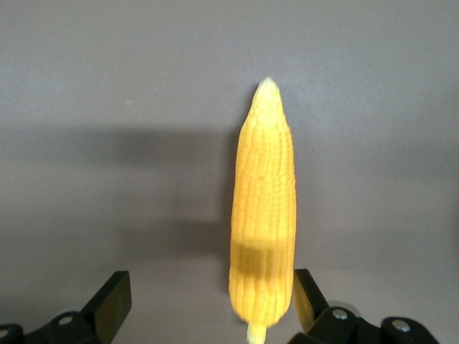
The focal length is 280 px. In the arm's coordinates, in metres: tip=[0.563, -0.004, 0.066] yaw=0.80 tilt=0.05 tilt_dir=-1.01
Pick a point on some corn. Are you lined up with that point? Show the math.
Corn: pixel (263, 216)
Where the gripper would land: (218, 229)
Offset right in the picture ~ 0.032 m
Offset up in the picture ~ 0.027 m
Picture right, in the arm's axes = (cos(yaw), sin(yaw)) = (cos(0.80), sin(0.80)) = (0.697, 0.717)
Picture up, in the arm's axes = (-sin(yaw), cos(yaw)) = (-0.717, 0.697)
Move = offset right * picture right + offset up * picture up = 0.032 * (0.697, 0.717) + 0.027 * (-0.717, 0.697) = (0.003, 0.042) m
Target = tip + move = (0.563, -0.004) + (0.003, 0.042) = (0.566, 0.038) m
Distance to move = sqrt(0.003**2 + 0.042**2) = 0.042 m
Lined up (within 0.02 m)? 0.042 >= 0.02, so no
